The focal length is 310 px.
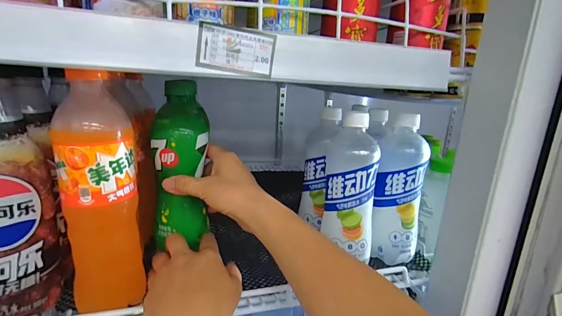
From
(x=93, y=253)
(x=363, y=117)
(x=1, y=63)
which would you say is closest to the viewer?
(x=1, y=63)

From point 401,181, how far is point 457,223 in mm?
76

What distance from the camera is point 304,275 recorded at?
27.3cm

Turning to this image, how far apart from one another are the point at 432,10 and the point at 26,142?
0.425m

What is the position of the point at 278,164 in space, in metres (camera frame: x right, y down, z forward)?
(-0.006, 0.018, 0.871)

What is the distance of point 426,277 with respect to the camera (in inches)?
15.38

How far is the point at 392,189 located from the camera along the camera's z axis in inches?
15.80

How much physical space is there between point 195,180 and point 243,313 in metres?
0.151

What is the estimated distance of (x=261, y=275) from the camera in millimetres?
387

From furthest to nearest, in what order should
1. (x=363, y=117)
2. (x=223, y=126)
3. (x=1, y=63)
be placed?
(x=223, y=126) → (x=363, y=117) → (x=1, y=63)

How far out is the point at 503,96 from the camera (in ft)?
0.967

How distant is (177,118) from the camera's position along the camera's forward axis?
1.184 feet

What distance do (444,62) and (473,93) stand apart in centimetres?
4.4

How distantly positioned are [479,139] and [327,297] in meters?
0.218

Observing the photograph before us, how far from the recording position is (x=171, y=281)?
27.9 centimetres

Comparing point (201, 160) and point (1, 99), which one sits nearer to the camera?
point (1, 99)

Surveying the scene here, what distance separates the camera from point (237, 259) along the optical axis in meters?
0.423

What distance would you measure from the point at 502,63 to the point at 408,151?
0.455 feet

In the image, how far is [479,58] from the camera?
31.9 cm

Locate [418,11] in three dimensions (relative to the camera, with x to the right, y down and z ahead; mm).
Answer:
(159, -169, 360)

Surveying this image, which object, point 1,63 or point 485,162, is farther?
point 485,162

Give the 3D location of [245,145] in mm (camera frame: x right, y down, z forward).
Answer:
(-96, -33, 845)
